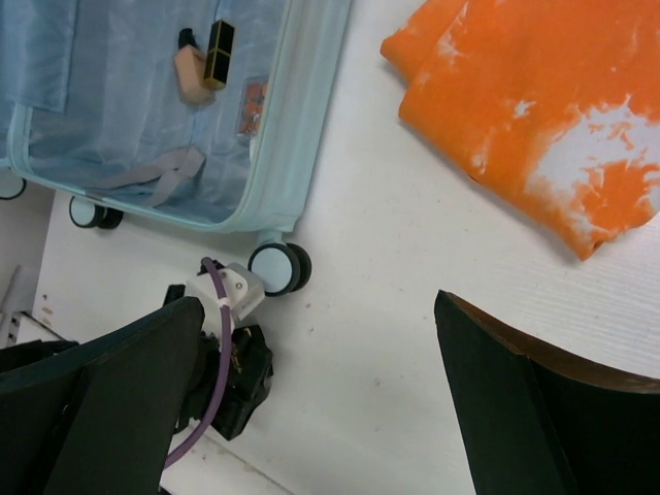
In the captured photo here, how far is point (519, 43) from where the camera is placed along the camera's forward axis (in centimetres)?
32.2

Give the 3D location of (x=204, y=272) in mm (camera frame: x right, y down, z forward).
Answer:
(-115, 20, 369)

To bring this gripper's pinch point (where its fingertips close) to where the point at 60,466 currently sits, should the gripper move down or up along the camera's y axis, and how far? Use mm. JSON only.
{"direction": "down", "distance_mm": 20}

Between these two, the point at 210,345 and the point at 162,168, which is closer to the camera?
the point at 210,345

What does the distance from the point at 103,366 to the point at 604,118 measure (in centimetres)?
33.5

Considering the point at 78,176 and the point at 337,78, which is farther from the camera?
the point at 78,176

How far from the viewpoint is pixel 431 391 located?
382 millimetres

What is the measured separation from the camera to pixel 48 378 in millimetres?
75

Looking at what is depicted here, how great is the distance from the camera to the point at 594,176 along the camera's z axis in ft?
0.932

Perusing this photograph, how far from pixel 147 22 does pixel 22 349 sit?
479mm

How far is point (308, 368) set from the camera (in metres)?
0.444

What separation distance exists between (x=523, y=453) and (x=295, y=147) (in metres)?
0.345

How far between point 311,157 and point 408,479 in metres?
0.333

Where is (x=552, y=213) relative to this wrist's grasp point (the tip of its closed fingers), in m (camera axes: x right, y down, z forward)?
(0.168, -0.046, 0.151)

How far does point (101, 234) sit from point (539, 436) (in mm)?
676

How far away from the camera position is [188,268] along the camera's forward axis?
1.751 feet

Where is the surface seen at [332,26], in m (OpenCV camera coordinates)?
(0.000, -0.218, 0.394)

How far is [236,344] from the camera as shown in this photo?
1.292ft

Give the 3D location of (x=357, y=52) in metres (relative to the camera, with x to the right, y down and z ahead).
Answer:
(0.026, -0.209, 0.426)

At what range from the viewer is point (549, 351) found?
0.090 meters

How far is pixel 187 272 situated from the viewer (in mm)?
535

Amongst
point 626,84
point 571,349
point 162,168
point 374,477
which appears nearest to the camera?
point 626,84

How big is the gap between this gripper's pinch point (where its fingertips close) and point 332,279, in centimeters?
28.5

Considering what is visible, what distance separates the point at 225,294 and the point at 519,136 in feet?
0.893

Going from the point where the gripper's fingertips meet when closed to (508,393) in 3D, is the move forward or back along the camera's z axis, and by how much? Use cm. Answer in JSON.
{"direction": "back", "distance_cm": 6.1}

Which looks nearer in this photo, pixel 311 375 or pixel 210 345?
pixel 210 345

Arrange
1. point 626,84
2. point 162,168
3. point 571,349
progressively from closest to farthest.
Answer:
point 626,84 < point 571,349 < point 162,168
